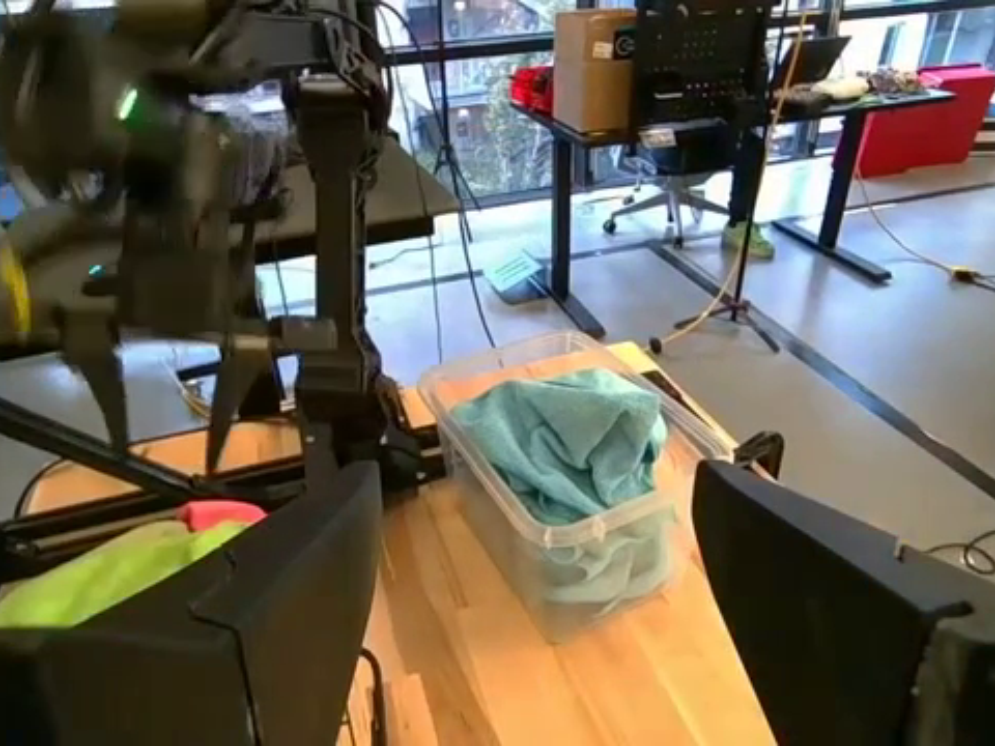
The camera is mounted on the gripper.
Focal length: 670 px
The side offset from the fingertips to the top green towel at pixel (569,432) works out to 6 cm right.
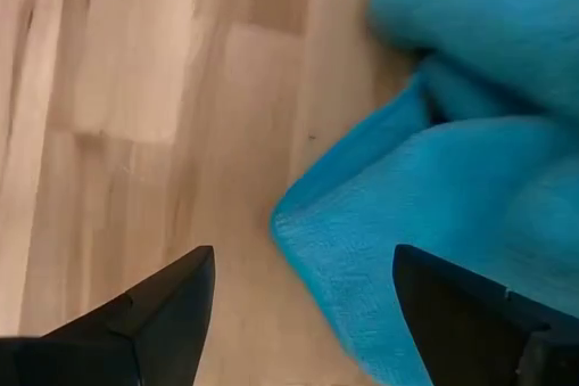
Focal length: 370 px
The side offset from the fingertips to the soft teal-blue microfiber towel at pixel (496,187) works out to 7 cm right.
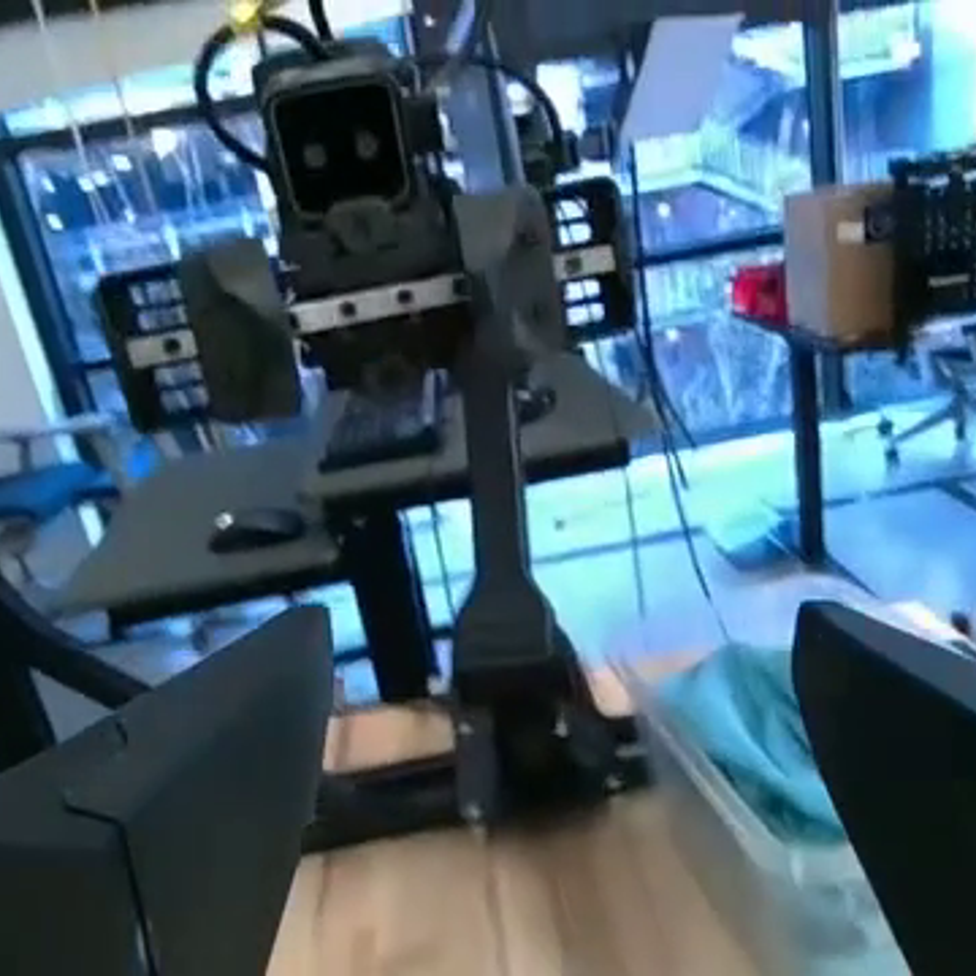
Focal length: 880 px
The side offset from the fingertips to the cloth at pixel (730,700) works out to 13 cm right.
